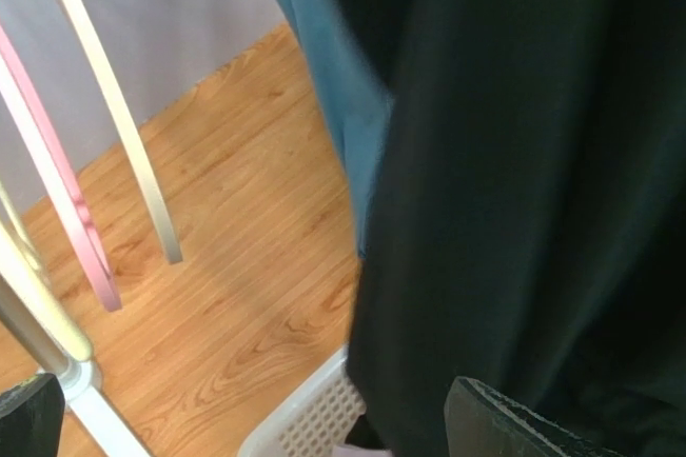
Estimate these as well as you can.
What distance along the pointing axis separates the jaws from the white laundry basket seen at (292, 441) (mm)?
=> 189
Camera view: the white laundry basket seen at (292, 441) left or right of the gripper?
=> right
